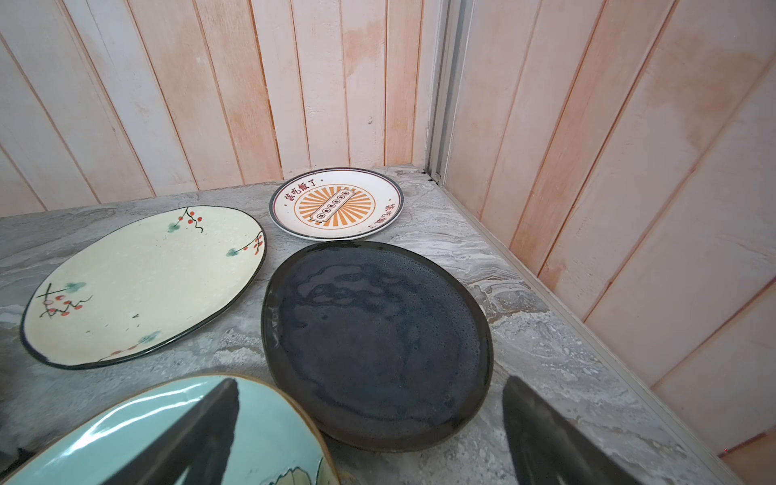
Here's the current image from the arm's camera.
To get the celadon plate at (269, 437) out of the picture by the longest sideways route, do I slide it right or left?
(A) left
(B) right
(B) right
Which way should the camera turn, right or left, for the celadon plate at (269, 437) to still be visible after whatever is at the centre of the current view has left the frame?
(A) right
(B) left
(B) left
